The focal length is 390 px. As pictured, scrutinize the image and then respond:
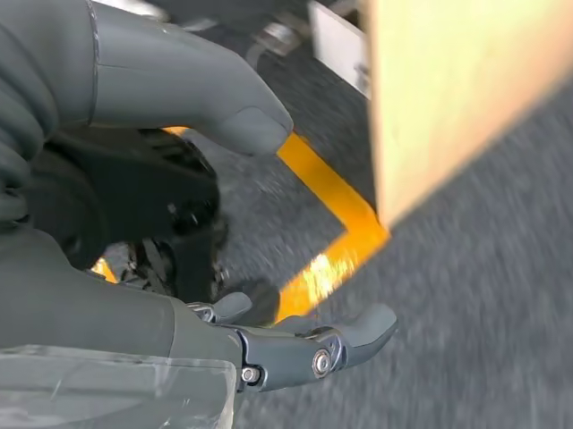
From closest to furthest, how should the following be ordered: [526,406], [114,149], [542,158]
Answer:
[114,149] < [526,406] < [542,158]

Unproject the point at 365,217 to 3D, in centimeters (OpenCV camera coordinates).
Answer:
(15.0, 0.6, 72.6)

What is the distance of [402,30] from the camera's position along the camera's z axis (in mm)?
357

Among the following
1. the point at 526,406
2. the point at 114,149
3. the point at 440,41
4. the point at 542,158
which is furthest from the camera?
the point at 542,158

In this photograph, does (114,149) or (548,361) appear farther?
(548,361)

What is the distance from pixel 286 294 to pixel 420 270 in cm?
23.7

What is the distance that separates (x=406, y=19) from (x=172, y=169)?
0.815 ft

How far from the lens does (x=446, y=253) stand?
662mm

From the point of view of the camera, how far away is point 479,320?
607 millimetres

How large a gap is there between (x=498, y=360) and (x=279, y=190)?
48.4 cm

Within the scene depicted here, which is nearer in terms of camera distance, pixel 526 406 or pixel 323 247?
pixel 526 406

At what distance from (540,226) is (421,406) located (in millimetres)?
362

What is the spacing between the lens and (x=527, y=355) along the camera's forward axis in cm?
57.3

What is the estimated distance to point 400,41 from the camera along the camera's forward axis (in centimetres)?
36.5

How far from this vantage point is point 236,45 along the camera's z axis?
1.002 meters

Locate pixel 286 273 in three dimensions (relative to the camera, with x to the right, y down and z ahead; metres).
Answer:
(0.001, 0.110, 0.712)

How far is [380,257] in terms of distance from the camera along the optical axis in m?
0.682

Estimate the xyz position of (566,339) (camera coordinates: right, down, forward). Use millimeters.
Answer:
(425, 190, 572)

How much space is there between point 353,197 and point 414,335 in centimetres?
27.9

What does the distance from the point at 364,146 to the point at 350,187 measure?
3.93 inches

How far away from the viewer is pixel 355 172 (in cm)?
77.7

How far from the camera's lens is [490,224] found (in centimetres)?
66.7
